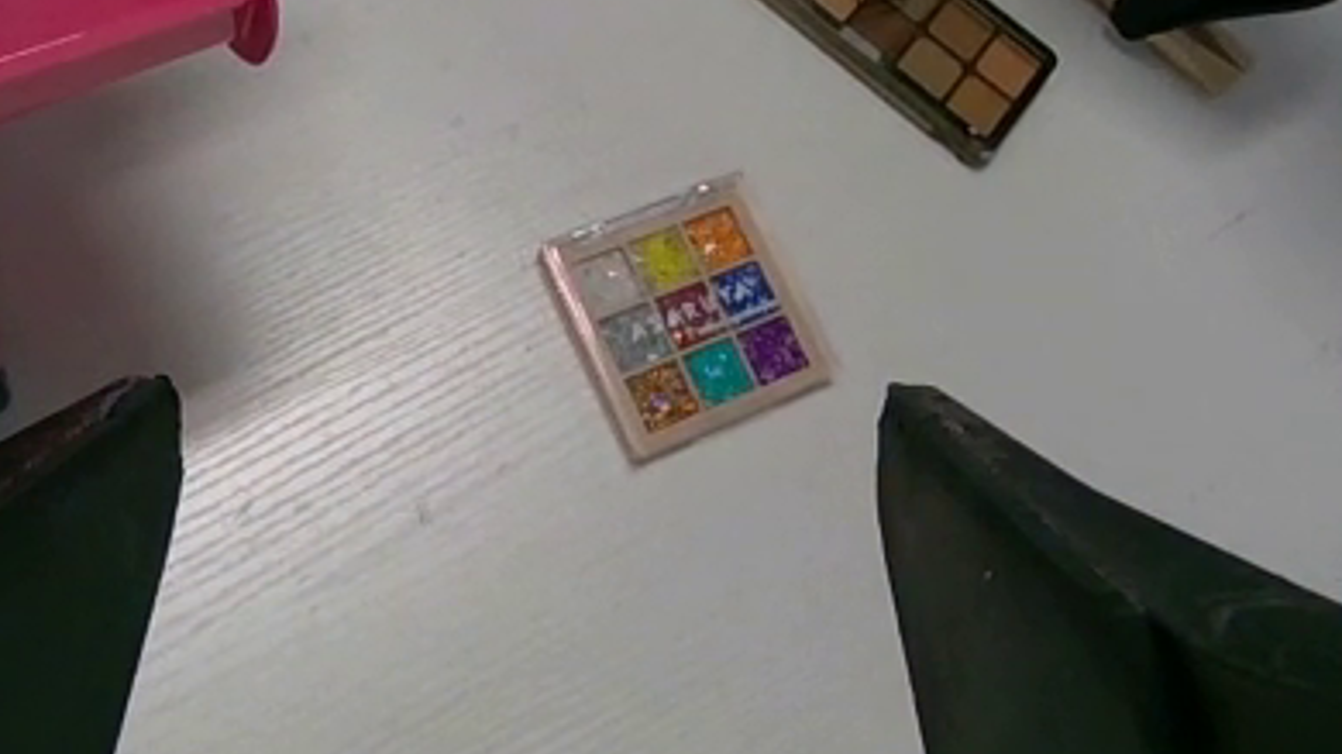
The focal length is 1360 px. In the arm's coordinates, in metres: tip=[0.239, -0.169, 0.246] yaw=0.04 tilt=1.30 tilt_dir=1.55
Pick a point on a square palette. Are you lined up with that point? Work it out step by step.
Square palette: pixel (689, 325)
Going straight down, the gripper lands at: (354, 660)
Gap right in the image: about 0.093 m
Gap up in the image: about 0.100 m
Image right, in the arm's axes = (cos(yaw), sin(yaw)) = (cos(0.04), sin(0.04)) = (0.999, 0.040)
Image up, in the arm's axes = (-sin(yaw), cos(yaw)) = (-0.040, 0.999)
Move = gap right * image right + gap up * image up = 0.093 * (0.999, 0.040) + 0.100 * (-0.040, 0.999) = (0.089, 0.104) m
Target = tip + move = (0.239, -0.169) + (0.089, 0.104) = (0.328, -0.065) m
Distance to move = sqrt(0.089^2 + 0.104^2) = 0.137 m
Lined up (within 0.02 m)? 0.137 >= 0.02, so no
